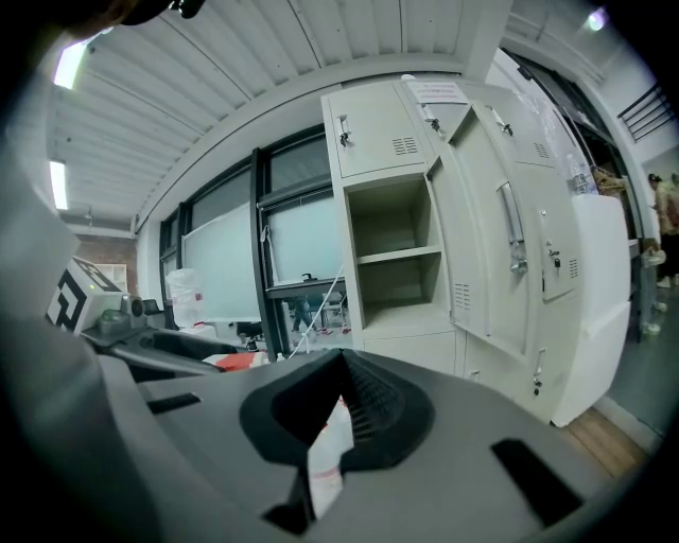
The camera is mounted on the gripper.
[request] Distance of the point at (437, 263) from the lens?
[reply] Around 48.8 cm.
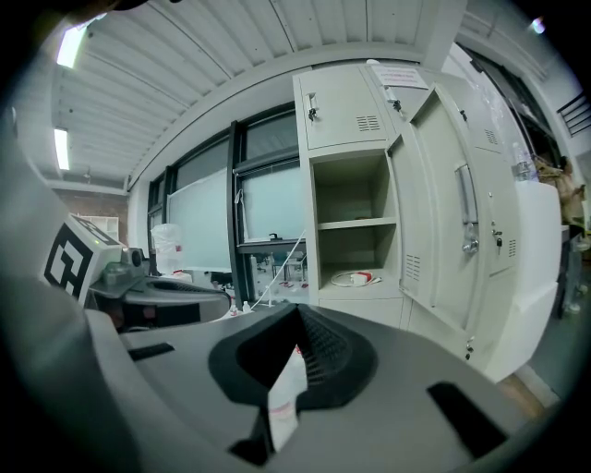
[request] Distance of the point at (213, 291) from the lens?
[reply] Around 13.0 cm.
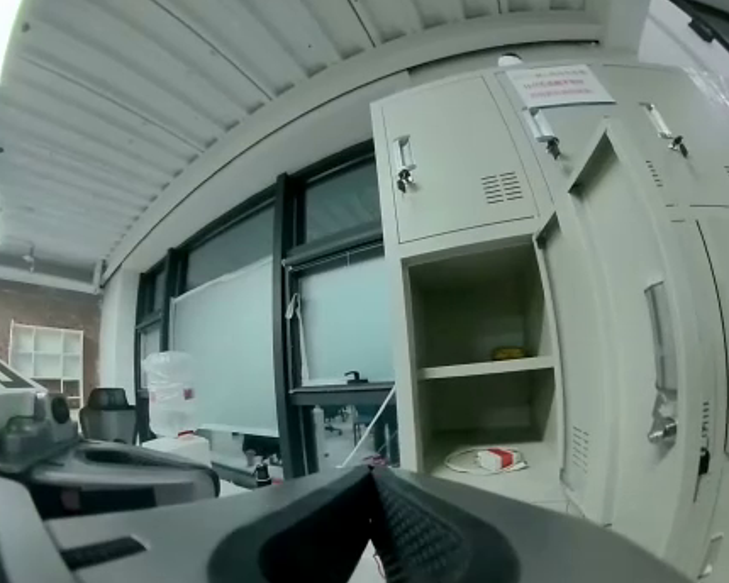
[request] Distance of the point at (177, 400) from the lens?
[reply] Around 112.2 cm.
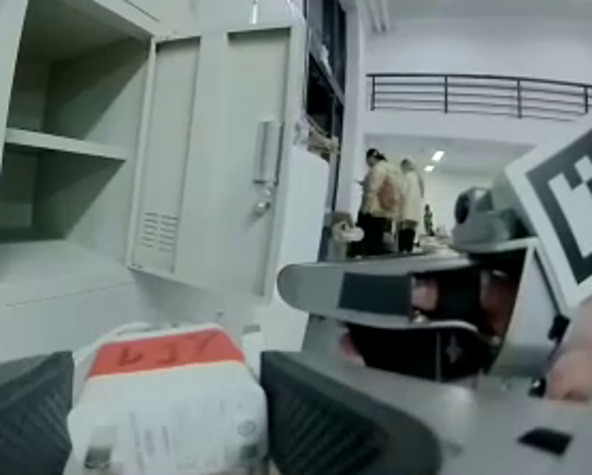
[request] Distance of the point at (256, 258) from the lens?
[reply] Around 48.3 cm.
